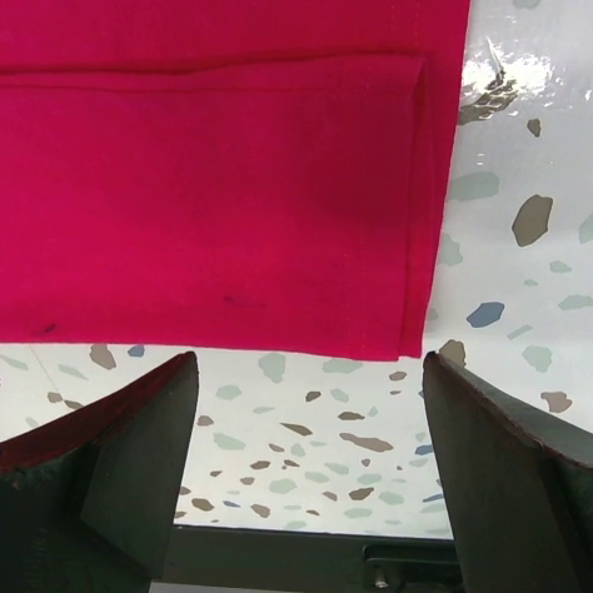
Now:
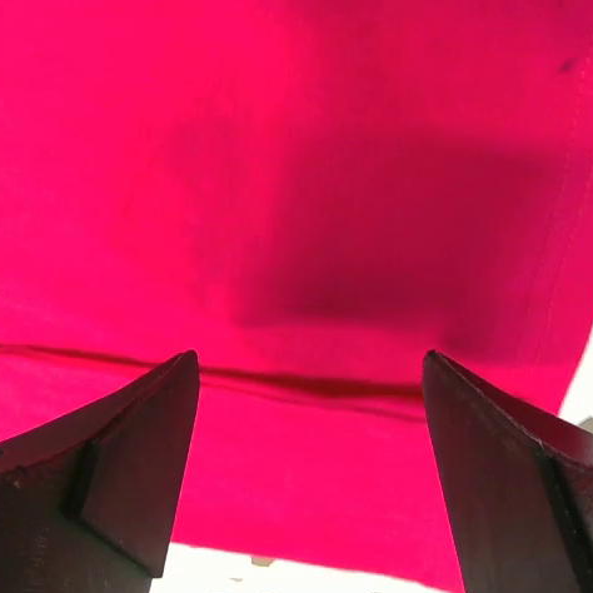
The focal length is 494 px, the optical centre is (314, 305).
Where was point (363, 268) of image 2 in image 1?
out of view
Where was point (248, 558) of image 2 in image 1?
hidden
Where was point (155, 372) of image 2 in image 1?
on the gripper
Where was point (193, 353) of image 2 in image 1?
on the gripper
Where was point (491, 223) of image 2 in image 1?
out of view
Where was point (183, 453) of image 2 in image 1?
on the gripper
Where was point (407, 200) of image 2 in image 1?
out of view
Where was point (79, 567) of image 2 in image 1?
on the gripper
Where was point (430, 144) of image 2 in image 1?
out of view
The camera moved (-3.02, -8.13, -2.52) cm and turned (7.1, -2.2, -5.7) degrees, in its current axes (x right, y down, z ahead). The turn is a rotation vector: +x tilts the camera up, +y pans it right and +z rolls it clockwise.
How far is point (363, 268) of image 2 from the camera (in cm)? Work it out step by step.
Same point in image 1: out of view, so can't triangulate
Depth ~ 14.7 cm
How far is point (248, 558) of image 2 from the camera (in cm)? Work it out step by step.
Same point in image 1: hidden, so can't triangulate
Depth ~ 26.2 cm
